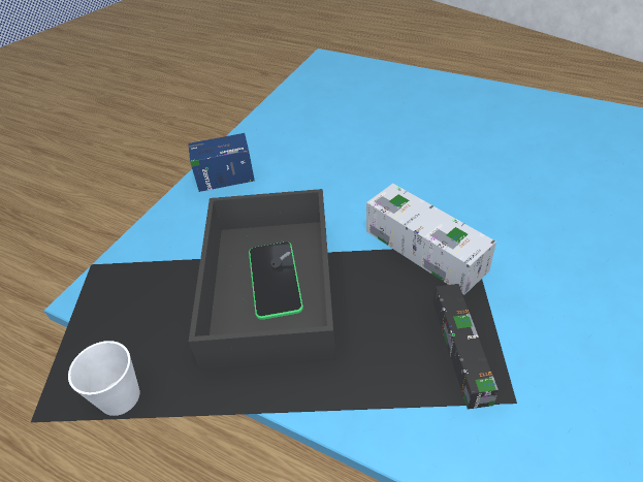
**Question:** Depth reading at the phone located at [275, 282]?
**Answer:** Roughly 897 mm.

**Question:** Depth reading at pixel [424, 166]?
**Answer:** Roughly 1102 mm.

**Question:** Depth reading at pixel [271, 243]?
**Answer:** Roughly 972 mm.

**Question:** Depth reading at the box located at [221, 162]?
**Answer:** Roughly 1055 mm.

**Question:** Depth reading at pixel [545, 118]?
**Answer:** Roughly 1191 mm.

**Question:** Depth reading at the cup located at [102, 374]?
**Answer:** Roughly 775 mm.

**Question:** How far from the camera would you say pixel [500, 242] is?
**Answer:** Roughly 944 mm.

